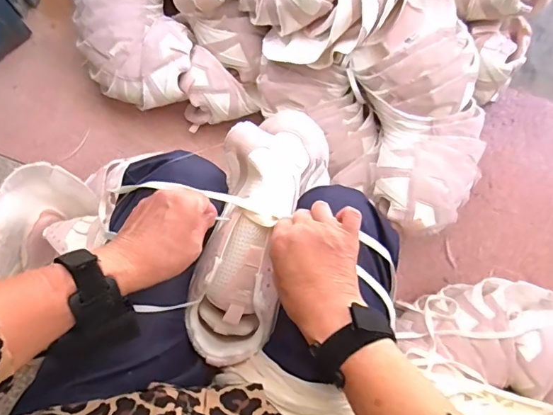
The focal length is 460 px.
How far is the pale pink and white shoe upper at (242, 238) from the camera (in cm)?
49.8
